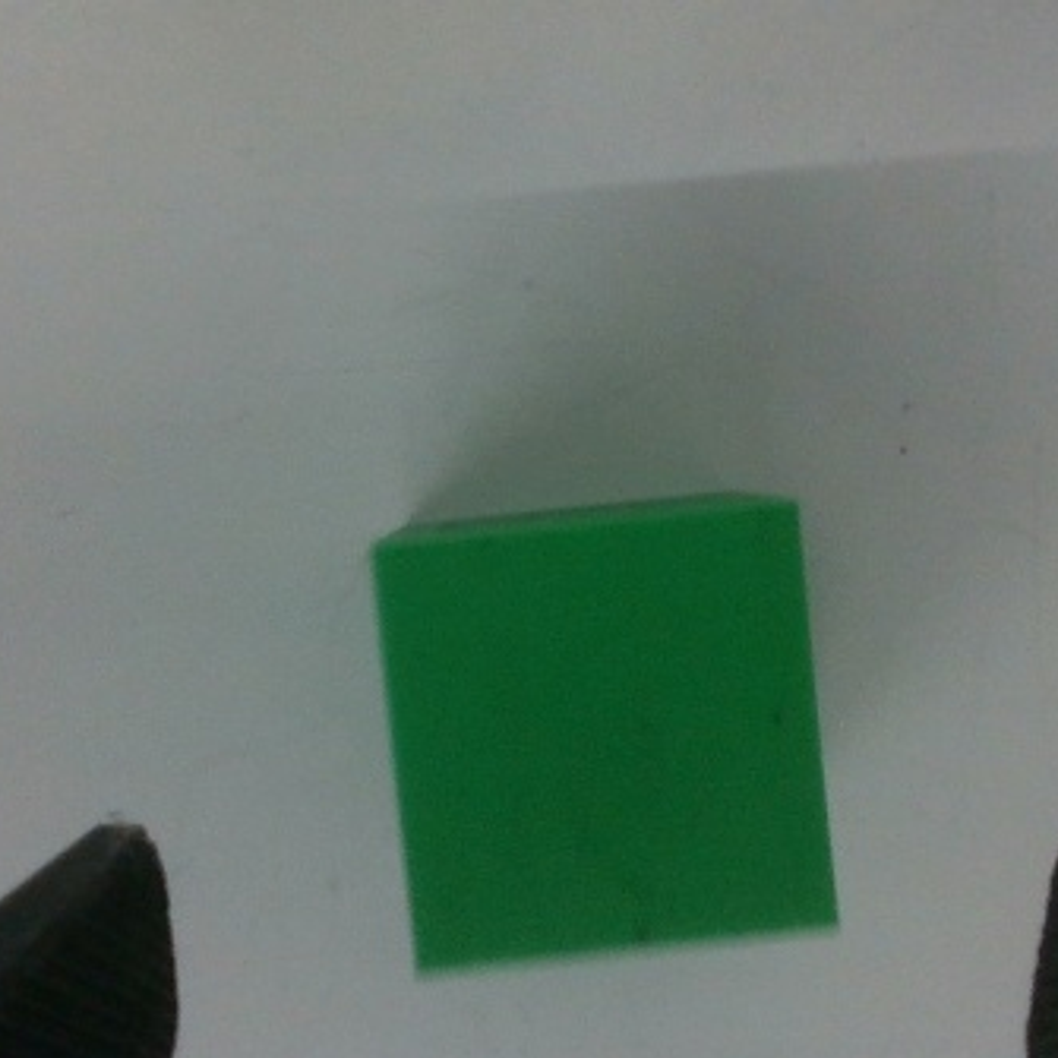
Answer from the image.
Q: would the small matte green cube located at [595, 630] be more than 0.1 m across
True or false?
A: false
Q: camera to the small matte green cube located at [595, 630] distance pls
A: 16.3 cm
